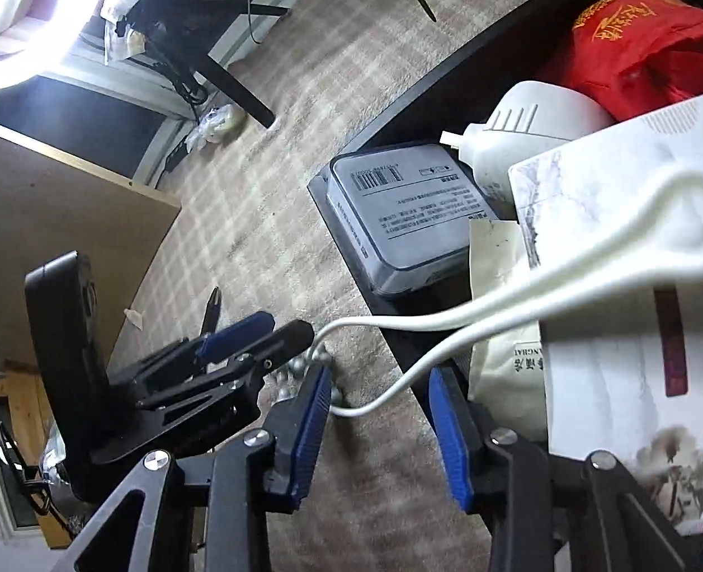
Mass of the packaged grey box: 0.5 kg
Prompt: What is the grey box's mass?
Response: The packaged grey box has a mass of 0.5 kg.

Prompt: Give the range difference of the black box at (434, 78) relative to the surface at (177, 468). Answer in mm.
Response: around 79 mm

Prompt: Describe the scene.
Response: A gripper with blue-lined jaws is at the bottom of the view, and another black gripper on the left is holding a looped white cord. On the right, a dark open container holds a packaged grey box, a white plastic device, a red bag and some paper packaging. The surface beneath is covered with a beige checked cloth.

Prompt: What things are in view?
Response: Grippers, white cord, packaged grey box, white device, red bag, paper packets, checked cloth

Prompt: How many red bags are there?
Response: There is one red bag.

